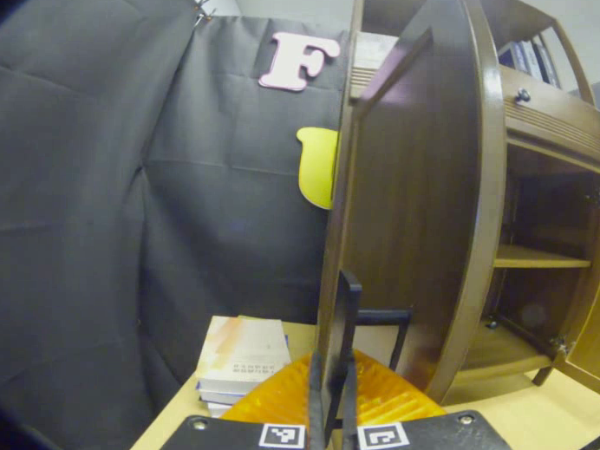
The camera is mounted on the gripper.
(1) From the camera, how far is the surface at (x=177, y=354)?
A. 0.227 metres
B. 0.125 metres
C. 0.409 metres
D. 0.069 metres
Solution: C. 0.409 metres
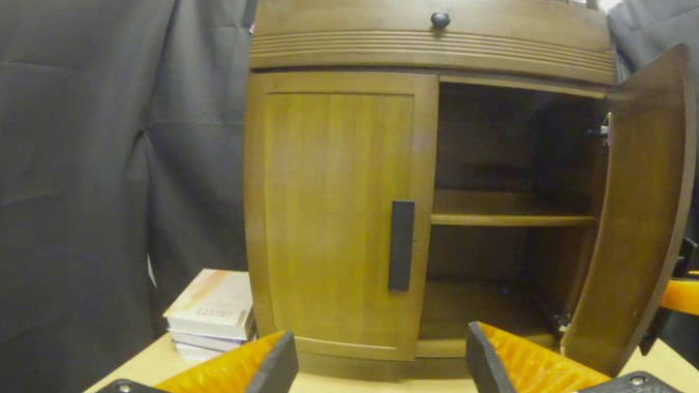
(2) From the camera, how far is the brown wooden cabinet @ (x=433, y=47)?
A. 0.542 metres
B. 0.172 metres
C. 0.305 metres
Solution: B. 0.172 metres
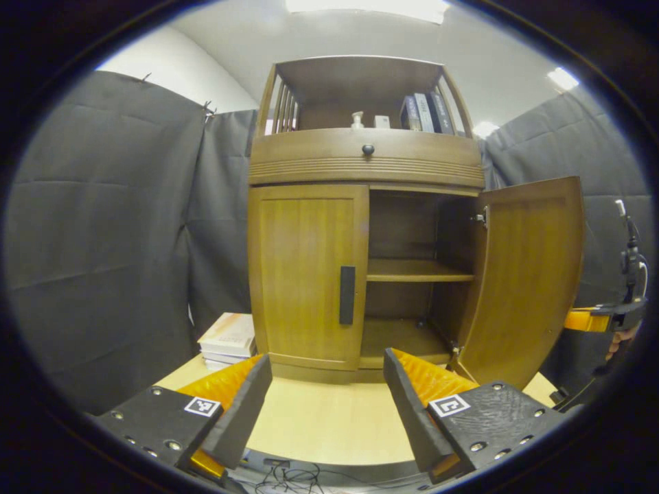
(3) From the camera, how far is the black handle @ (x=347, y=295)?
A. 2.116 metres
B. 0.448 metres
C. 0.206 metres
D. 0.973 metres
Solution: C. 0.206 metres
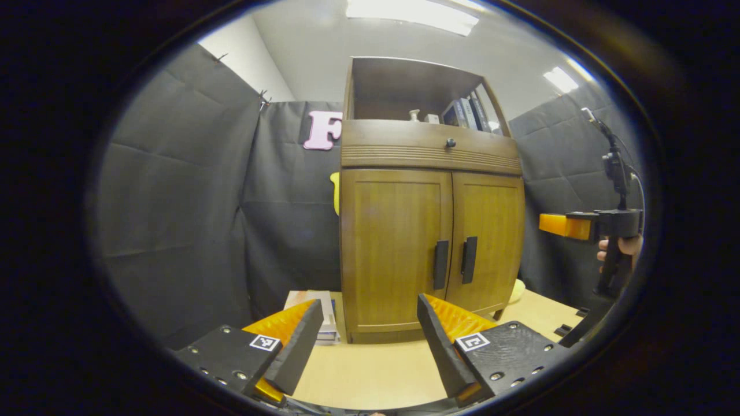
(4) From the camera, how far is the shoe cabinet @ (x=430, y=231)?
A. 0.203 metres
B. 0.303 metres
C. 0.452 metres
Solution: A. 0.203 metres
